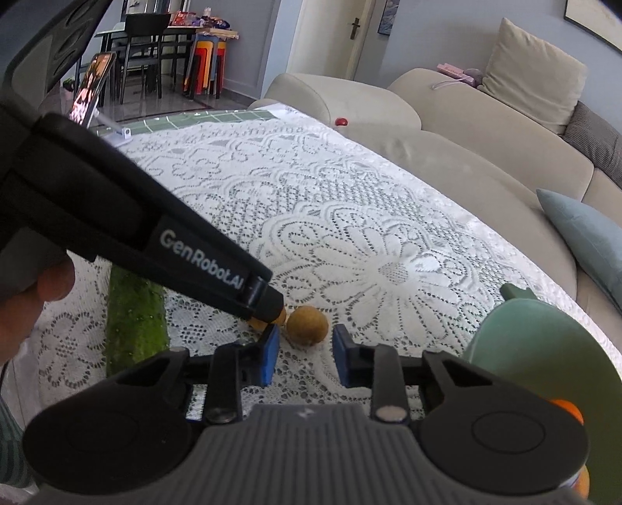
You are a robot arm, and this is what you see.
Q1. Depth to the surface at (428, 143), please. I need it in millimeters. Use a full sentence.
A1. Measured from the camera, the surface at (428, 143) is 739 millimeters away.

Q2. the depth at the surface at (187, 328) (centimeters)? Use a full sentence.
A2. The surface at (187, 328) sits 18.1 centimeters from the camera.

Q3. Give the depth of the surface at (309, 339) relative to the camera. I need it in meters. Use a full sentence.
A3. The range from the camera to the surface at (309, 339) is 0.182 meters.

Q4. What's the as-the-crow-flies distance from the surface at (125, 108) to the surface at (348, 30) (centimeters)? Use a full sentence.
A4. The surface at (348, 30) lies at a distance from the surface at (125, 108) of about 220.8 centimeters.

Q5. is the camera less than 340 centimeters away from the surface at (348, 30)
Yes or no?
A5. yes

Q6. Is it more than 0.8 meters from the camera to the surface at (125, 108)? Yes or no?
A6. yes

